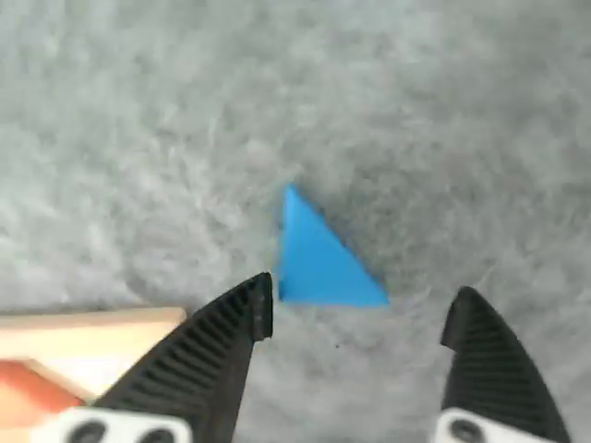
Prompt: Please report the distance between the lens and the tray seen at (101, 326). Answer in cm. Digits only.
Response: 13.6

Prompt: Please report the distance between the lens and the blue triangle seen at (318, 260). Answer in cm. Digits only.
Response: 13.3

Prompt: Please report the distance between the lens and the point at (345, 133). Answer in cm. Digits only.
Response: 12.5

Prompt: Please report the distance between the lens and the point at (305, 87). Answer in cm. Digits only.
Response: 12.1

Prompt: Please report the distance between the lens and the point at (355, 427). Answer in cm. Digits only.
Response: 16.5

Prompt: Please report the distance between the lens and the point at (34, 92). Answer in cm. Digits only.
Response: 12.1

